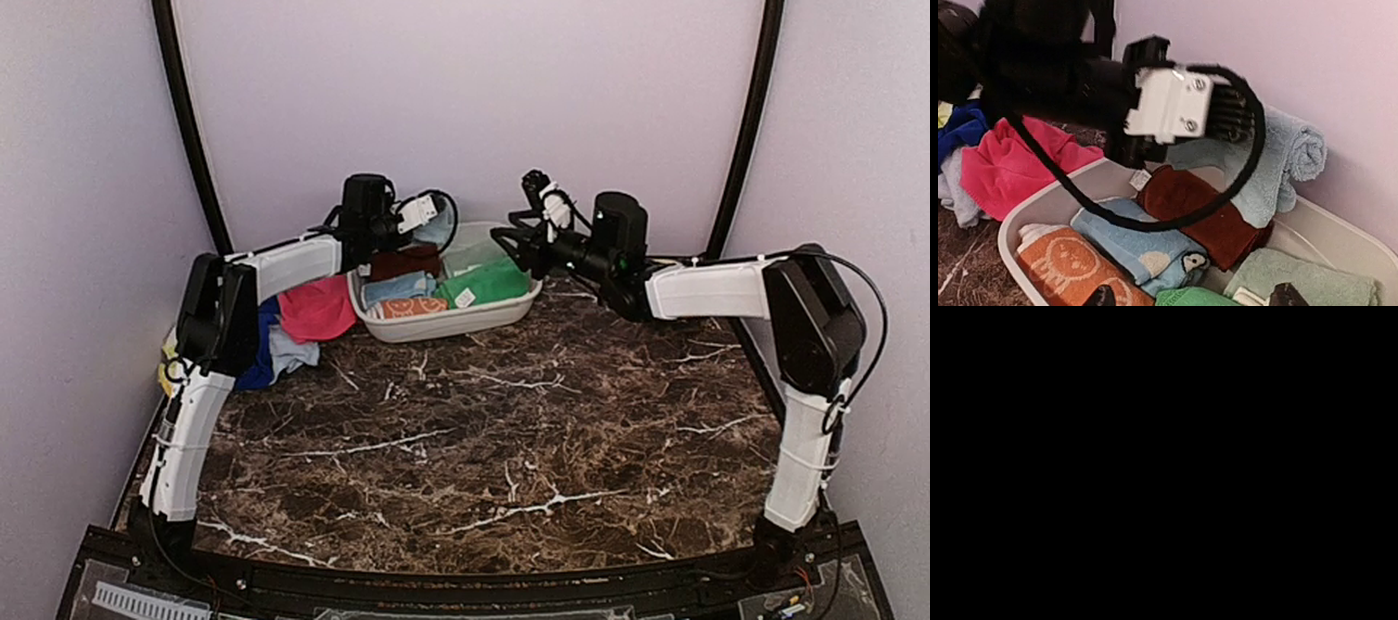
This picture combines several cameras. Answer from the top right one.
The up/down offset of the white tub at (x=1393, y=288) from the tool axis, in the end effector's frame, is 198 millimeters down.
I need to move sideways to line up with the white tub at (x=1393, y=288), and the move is 197 millimeters to the right.
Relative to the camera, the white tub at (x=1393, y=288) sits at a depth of 303 millimeters.
